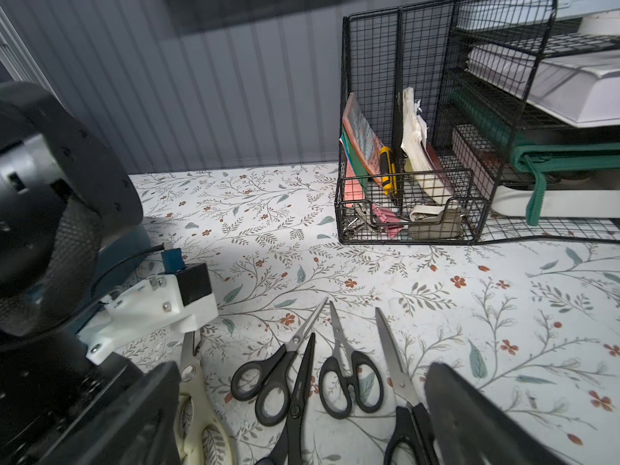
In the gripper's frame, the large black scissors at pixel <286, 448> sits relative to its pointing line, up or down, at 164mm down.
To bring the tool in line with the large black scissors at pixel <286, 448>, nudge it left.
For the fingers to line up with the black-handled scissors at pixel <359, 359>, the hand should shift 52mm to the right.
